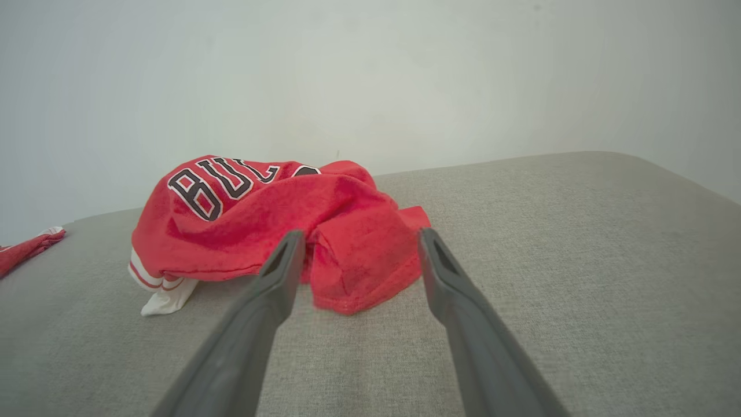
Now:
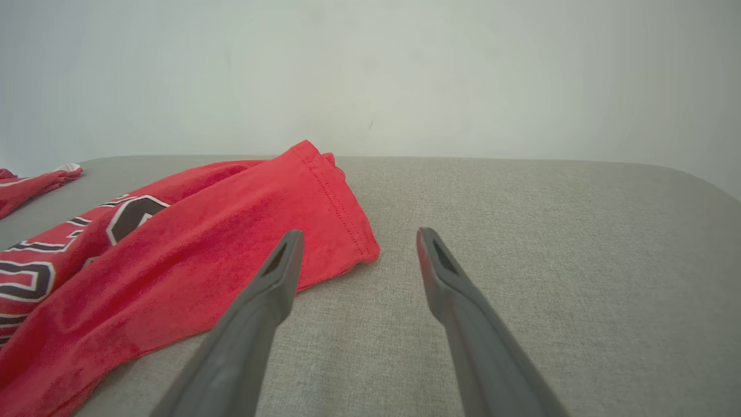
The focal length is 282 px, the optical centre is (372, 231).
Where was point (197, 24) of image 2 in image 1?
[163, 84]
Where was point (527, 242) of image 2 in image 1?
[474, 231]
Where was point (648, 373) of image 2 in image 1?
[578, 319]
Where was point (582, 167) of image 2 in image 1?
[524, 162]
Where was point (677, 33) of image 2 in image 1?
[587, 35]
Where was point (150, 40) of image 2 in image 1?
[121, 104]
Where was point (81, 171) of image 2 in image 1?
[64, 233]
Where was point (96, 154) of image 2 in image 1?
[76, 217]
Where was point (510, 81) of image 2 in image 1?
[452, 98]
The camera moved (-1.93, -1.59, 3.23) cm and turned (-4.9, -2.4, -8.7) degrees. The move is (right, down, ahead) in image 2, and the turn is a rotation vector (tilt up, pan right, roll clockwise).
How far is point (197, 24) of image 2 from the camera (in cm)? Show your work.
Match in image 1: (163, 84)
Lens distortion: too large to triangulate
Depth ≈ 49.5 cm
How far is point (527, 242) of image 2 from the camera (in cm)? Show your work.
Match in image 1: (474, 231)
Lens distortion: small
With the camera's turn undone = (474, 231) rotated by (4.9, 2.4, 8.7) degrees = (488, 223)
Disparity in x = 488 - 527 = -39 px
Pixels from centre = 488 - 372 = 116 px
Depth = (focal length · move right - pixels from centre · move ahead) / disparity = (282 · (-1.93) - 116 · 3.23) / (-39) = (-544.26 - 374.68) / (-39) = -918.94 / (-39) = 23.6 cm
